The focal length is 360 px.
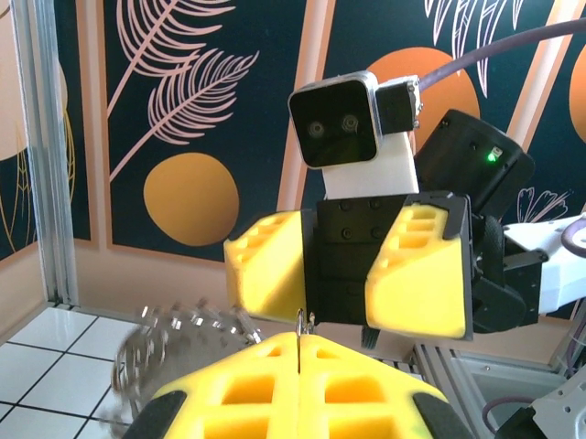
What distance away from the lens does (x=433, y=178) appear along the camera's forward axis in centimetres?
23.9

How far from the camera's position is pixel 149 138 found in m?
0.62

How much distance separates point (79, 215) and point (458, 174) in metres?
0.68

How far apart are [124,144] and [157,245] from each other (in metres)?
0.20

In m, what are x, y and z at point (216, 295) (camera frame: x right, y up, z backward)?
(-0.149, -0.149, -0.724)

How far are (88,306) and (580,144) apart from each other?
0.95 meters

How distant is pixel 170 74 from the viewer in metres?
0.58

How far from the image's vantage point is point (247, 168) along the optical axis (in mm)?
632

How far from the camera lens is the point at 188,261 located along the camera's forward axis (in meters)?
0.70

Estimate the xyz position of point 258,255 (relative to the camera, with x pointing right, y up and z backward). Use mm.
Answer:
(-13, -13, -144)

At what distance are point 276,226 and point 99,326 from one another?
60.5cm

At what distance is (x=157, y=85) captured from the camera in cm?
58.9

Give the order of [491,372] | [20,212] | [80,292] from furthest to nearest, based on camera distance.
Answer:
[80,292] > [491,372] > [20,212]

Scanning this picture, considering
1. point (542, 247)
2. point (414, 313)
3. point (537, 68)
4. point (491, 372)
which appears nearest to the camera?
point (414, 313)

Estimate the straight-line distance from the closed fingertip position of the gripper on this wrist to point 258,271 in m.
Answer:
0.05

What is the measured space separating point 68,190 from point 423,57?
654 millimetres

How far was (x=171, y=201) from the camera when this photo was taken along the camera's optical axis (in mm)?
663

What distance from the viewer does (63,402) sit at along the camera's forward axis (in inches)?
19.51

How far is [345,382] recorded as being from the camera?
2.83 inches

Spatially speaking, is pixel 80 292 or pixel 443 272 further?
pixel 80 292

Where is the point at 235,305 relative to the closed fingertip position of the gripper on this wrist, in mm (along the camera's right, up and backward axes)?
(-22, 3, -41)

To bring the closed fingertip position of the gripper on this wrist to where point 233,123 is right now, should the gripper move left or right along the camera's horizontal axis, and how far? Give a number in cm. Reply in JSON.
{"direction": "left", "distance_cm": 9.9}

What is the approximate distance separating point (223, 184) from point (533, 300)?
1.637ft

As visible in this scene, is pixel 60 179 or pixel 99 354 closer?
pixel 99 354

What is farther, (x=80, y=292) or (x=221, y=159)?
(x=80, y=292)

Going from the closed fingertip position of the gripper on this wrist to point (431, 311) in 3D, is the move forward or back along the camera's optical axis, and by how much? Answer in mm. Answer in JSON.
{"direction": "forward", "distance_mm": 22}

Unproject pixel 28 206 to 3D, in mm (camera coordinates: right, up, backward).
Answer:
(-460, 27, -628)
